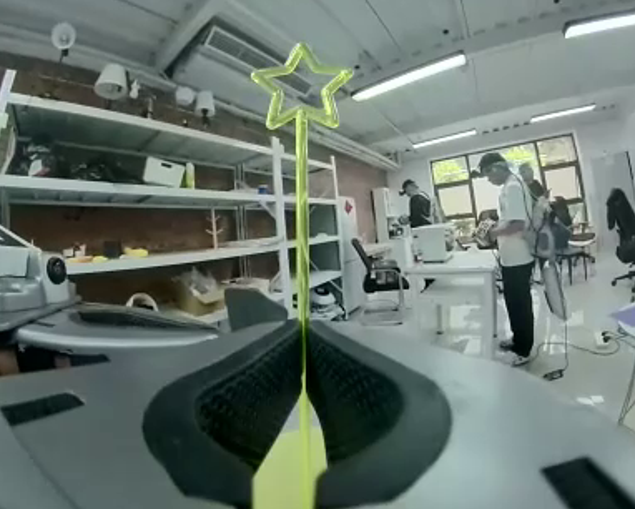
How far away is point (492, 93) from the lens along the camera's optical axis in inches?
118.79

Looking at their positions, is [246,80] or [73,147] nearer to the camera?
[73,147]

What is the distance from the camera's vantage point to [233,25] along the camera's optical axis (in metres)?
1.526

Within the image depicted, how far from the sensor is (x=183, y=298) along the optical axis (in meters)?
1.752

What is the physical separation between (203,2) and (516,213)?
2.684 m

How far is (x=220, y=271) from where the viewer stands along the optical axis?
8.326 ft

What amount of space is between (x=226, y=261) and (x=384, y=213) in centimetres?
396.5

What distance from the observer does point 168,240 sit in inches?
81.77

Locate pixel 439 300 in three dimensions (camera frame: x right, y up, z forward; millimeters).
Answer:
(929, -376, 1872)

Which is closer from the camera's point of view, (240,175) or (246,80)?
(246,80)

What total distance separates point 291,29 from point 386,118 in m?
2.691

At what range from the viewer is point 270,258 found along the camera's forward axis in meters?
3.037

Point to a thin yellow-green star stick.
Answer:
[300, 235]

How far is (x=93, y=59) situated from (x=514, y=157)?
7.232m

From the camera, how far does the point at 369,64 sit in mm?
2353

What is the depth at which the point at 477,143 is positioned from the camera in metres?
4.803

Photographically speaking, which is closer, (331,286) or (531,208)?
(531,208)

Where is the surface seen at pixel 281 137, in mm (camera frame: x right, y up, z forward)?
(-507, 1650, 3254)
